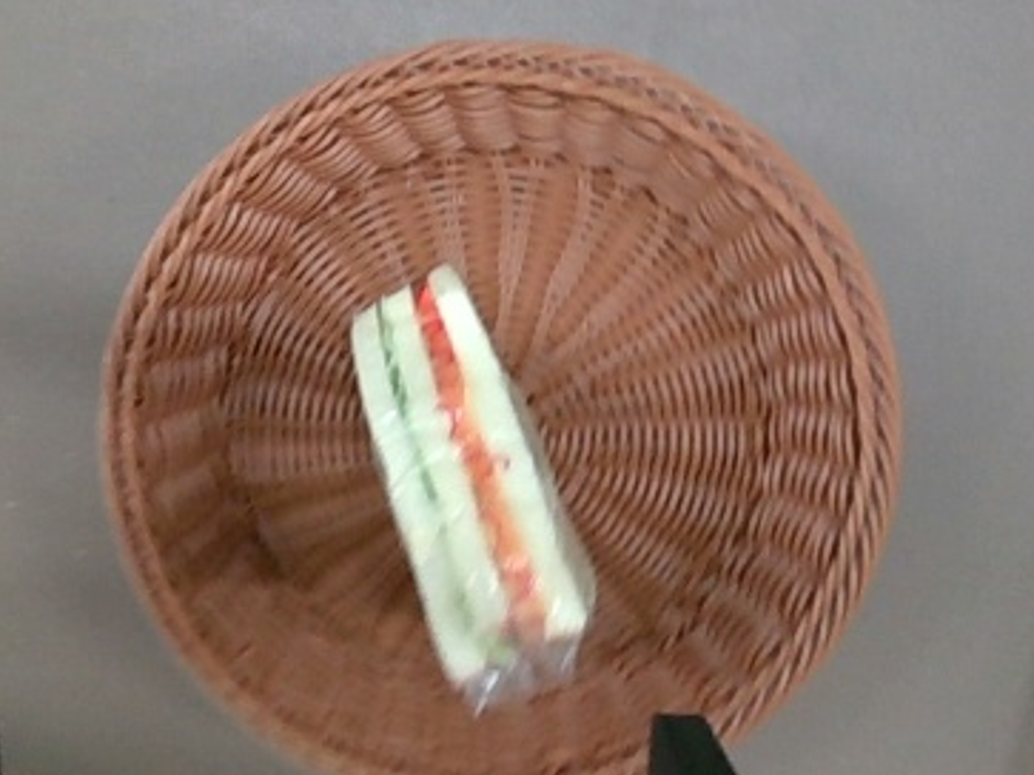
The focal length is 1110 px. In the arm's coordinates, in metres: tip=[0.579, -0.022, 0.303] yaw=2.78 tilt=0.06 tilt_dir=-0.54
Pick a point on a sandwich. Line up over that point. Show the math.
Sandwich: at (505, 582)
Where the gripper would land: (412, 428)
Error right in the picture ≈ 0.031 m
Error up in the picture ≈ -0.042 m
Picture right, in the arm's axes = (cos(yaw), sin(yaw)) = (cos(2.78), sin(2.78)) = (-0.935, 0.354)
Picture up, in the arm's axes = (-sin(yaw), cos(yaw)) = (-0.354, -0.935)
Move = error right * picture right + error up * picture up = 0.031 * (-0.935, 0.354) + (-0.042) * (-0.354, -0.935) = (-0.014, 0.050) m
Target = tip + move = (0.579, -0.022) + (-0.014, 0.050) = (0.565, 0.028) m
Length of the move = sqrt((-0.014)^2 + 0.050^2) = 0.052 m
Lined up to begin with (within 0.02 m)? 0.052 >= 0.02, so no
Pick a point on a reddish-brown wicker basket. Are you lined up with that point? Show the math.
Reddish-brown wicker basket: at (676, 297)
Where the gripper would land: (412, 428)
Error right in the picture ≈ 0.101 m
Error up in the picture ≈ 0.038 m
Picture right, in the arm's axes = (cos(yaw), sin(yaw)) = (cos(2.78), sin(2.78)) = (-0.935, 0.354)
Picture up, in the arm's axes = (-sin(yaw), cos(yaw)) = (-0.354, -0.935)
Move = error right * picture right + error up * picture up = 0.101 * (-0.935, 0.354) + 0.038 * (-0.354, -0.935) = (-0.108, 0.000) m
Target = tip + move = (0.579, -0.022) + (-0.108, 0.000) = (0.471, -0.022) m
Length of the move = sqrt((-0.108)^2 + 0.000^2) = 0.108 m
Lined up (within 0.02 m)? 0.108 >= 0.02, so no
